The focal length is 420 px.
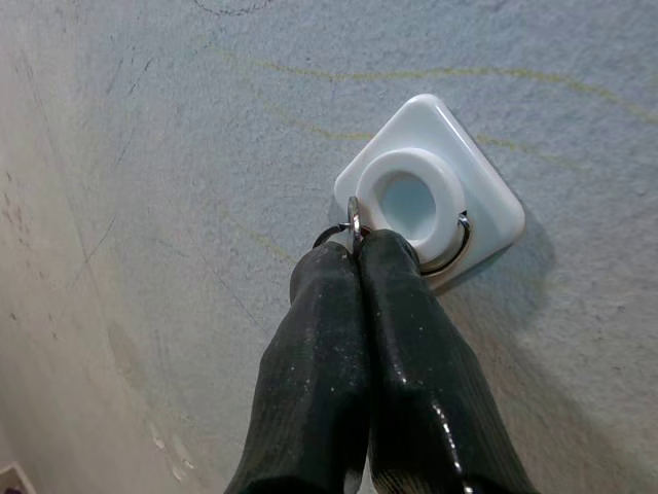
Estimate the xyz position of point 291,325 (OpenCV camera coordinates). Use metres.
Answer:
(-0.006, 0.013, 0.066)

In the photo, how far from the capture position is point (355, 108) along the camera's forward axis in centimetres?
10.9

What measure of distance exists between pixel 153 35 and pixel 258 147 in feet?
0.219

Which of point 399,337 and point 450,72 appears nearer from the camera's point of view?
point 399,337

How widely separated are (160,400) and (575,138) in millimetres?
261

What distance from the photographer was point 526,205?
8.8 cm

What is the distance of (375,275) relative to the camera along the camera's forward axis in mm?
88

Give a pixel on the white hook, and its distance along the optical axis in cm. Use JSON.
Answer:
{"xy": [416, 199], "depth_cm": 10.0}

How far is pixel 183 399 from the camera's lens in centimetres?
23.2

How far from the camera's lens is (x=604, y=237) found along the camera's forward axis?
0.080 m

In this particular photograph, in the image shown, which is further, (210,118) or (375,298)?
(210,118)

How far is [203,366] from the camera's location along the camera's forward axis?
0.204 m

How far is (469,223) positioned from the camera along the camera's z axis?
0.305ft

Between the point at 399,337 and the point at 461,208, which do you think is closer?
the point at 399,337

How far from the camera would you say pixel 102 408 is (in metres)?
0.365

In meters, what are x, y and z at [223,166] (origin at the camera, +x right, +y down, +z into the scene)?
(-0.038, -0.028, 0.152)

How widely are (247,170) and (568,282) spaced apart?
0.336 ft

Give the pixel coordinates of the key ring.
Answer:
[352, 218]

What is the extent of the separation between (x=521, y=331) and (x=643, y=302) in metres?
0.025
